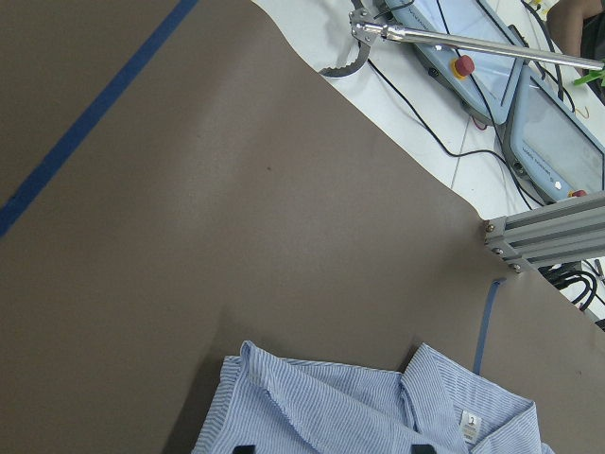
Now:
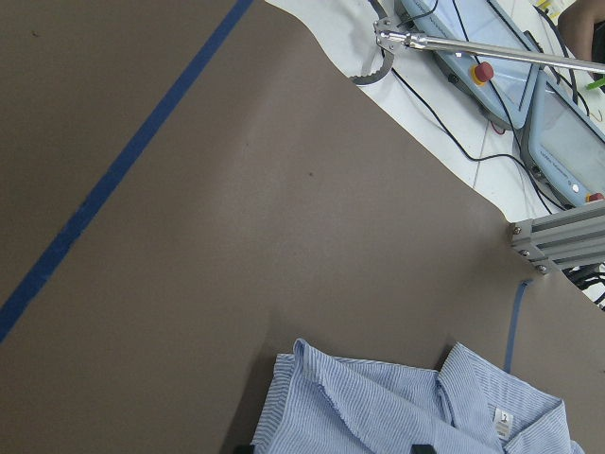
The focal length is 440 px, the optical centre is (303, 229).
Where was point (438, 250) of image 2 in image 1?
[405, 248]
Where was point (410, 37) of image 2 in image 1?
[387, 28]
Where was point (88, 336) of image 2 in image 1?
[12, 338]
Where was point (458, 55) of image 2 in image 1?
[438, 48]
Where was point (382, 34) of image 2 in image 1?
[357, 25]
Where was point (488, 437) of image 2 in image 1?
[453, 441]
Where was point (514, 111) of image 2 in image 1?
[496, 106]
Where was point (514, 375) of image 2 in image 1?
[484, 377]
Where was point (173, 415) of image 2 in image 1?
[106, 422]
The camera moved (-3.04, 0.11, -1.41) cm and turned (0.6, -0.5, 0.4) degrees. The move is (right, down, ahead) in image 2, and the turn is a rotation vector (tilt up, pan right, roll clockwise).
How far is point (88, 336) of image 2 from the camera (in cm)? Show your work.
Match in image 1: (12, 338)
Lens distortion: small
Without the rotation = (12, 338) rotated by (-0.6, 0.5, -0.4) degrees = (18, 344)
Shift in x = 18 − 88 = -70 px
Pixels from centre = 18 − 303 = -285 px
Depth = (focal length × move right − pixels from centre × move ahead) ÷ shift = (440 × (-3.04) − (-285) × (-1.41)) ÷ (-70) = (-1337.6 − 401.85) ÷ (-70) = -1739.45 ÷ (-70) = 24.8 cm
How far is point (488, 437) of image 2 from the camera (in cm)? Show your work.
Match in image 1: (453, 441)
Lens distortion: small
Without the rotation = (453, 441) rotated by (-0.6, 0.5, -0.4) degrees = (460, 446)
Shift in x = 460 − 488 = -28 px
Pixels from centre = 460 − 303 = 157 px
Depth = (focal length × move right − pixels from centre × move ahead) ÷ shift = (440 × (-3.04) − 157 × (-1.41)) ÷ (-28) = (-1337.6 − (-221.37)) ÷ (-28) = -1116.23 ÷ (-28) = 39.9 cm
